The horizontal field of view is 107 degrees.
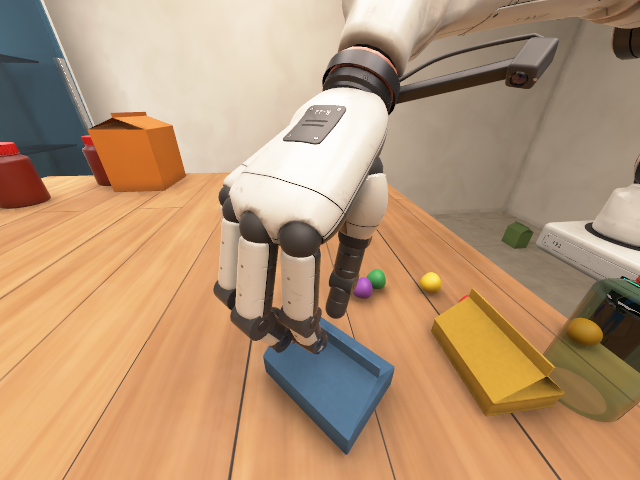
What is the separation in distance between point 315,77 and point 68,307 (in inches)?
95.23

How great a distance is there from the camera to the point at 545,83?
7.941 ft

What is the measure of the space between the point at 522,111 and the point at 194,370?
3.559 m

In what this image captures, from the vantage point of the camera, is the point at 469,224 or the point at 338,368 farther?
the point at 469,224

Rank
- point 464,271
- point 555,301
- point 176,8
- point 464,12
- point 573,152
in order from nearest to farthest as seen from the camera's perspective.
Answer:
point 464,12
point 464,271
point 555,301
point 176,8
point 573,152

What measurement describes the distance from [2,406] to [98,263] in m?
0.286

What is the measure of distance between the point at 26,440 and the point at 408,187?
2.998m

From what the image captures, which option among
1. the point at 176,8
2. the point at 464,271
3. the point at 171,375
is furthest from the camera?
the point at 176,8

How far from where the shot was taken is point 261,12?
191.1 centimetres

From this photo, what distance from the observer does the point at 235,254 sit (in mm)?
166

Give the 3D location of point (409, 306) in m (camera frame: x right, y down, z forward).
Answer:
(0.143, 0.106, 0.379)

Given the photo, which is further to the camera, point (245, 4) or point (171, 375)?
point (245, 4)

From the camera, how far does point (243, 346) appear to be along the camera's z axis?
31.5 centimetres

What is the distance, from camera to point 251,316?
0.518 ft

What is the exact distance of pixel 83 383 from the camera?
0.272 m

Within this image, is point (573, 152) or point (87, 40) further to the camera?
point (573, 152)

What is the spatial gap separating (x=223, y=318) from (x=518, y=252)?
2.742 m

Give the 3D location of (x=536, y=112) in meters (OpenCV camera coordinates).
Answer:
(2.325, -1.369, 2.550)

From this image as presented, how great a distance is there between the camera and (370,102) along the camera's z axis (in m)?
0.171

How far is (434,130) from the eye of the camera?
251.5 centimetres

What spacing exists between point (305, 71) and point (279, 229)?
2506 millimetres

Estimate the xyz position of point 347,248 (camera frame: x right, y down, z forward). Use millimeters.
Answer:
(25, 8, 220)

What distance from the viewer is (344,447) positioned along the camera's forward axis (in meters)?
0.211
